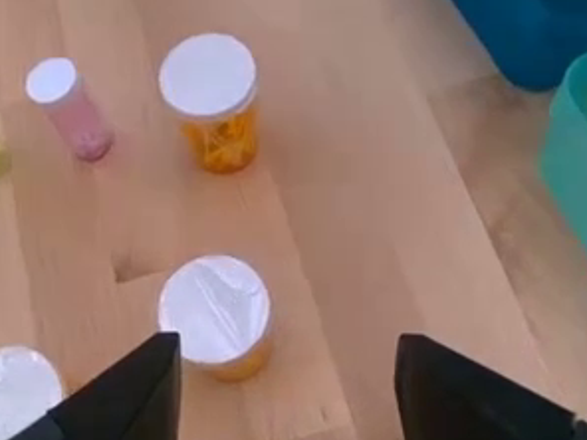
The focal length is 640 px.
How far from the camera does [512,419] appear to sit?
0.076m

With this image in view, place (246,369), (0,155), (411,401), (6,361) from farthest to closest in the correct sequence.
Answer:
(0,155) → (246,369) → (6,361) → (411,401)

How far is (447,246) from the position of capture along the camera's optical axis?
335 millimetres

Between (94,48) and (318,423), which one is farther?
(94,48)

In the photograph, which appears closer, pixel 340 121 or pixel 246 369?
pixel 246 369

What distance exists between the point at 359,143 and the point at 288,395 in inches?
5.57

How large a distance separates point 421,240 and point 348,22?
0.143 m

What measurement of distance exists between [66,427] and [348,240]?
27.4cm

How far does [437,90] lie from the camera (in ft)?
1.220

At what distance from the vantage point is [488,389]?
3.35 inches

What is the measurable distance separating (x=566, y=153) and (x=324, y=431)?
17.0 centimetres

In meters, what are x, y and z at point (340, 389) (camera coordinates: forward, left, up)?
(0.307, -0.022, -0.081)

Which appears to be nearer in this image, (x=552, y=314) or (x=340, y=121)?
(x=552, y=314)

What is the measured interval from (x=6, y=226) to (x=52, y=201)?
0.029m

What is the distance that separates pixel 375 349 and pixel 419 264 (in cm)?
4.9

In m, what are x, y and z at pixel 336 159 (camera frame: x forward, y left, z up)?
(0.356, -0.022, 0.032)

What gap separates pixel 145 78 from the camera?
0.381 meters

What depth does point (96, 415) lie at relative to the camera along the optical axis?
72mm

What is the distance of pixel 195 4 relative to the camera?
40.1 cm

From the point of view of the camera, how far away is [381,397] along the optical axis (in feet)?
0.999

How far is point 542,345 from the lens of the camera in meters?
0.313

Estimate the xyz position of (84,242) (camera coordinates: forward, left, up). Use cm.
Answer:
(34.0, 11.3, -1.2)

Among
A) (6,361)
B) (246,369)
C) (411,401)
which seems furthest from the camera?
(246,369)
